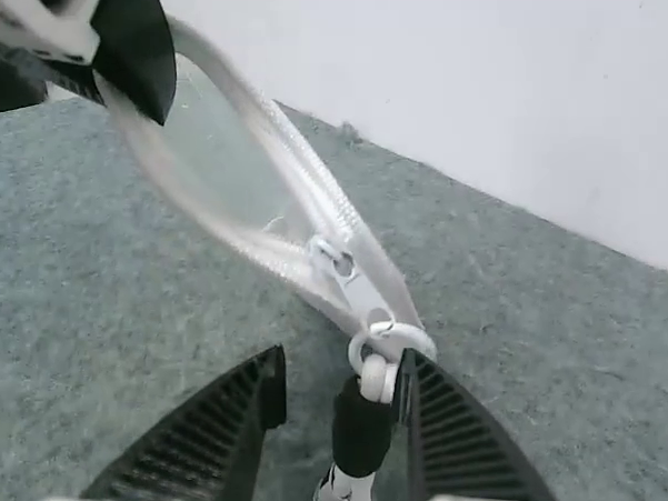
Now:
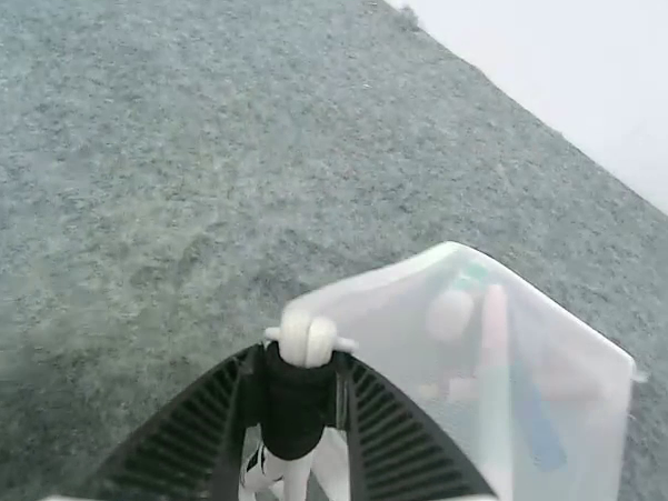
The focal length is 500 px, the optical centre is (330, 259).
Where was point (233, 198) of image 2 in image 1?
[201, 358]
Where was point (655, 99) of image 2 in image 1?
[604, 159]
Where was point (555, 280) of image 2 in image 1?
[560, 368]
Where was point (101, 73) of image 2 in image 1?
[55, 257]
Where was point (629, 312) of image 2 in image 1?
[651, 384]
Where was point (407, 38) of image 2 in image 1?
[352, 151]
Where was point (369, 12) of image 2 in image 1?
[312, 135]
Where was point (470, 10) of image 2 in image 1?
[406, 115]
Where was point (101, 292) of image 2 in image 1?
out of view
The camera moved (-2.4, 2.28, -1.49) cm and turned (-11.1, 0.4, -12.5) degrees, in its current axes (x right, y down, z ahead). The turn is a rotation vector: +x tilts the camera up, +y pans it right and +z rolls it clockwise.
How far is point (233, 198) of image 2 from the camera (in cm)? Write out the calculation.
Same point in image 1: (201, 358)
Lens distortion: small
Corrected for the turn = (201, 358) rotated by (11.1, -0.4, 12.5) degrees = (191, 231)
Disparity in x = 191 - 233 = -42 px
Pixels from centre = 191 - 330 = -139 px
Depth = (focal length × move right - pixels from centre × move ahead) / disparity = (500 × (-2.4) - (-139) × (-1.49)) / (-42) = (-1200 - 207.11) / (-42) = -1407.11 / (-42) = 33.5 cm
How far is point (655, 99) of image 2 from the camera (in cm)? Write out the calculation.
Same point in image 1: (604, 159)
Lens distortion: small
Corrected for the turn = (604, 159) rotated by (11.1, -0.4, 12.5) degrees = (639, 120)
Disparity in y = 120 - 99 = 21 px
Pixels from centre = 120 - 259 = -139 px
Depth = (focal length × move down - pixels from centre × move ahead) / disparity = (500 × 2.28 - (-139) × (-1.49)) / 21 = (1140 - 207.11) / 21 = 932.89 / 21 = 44.4 cm
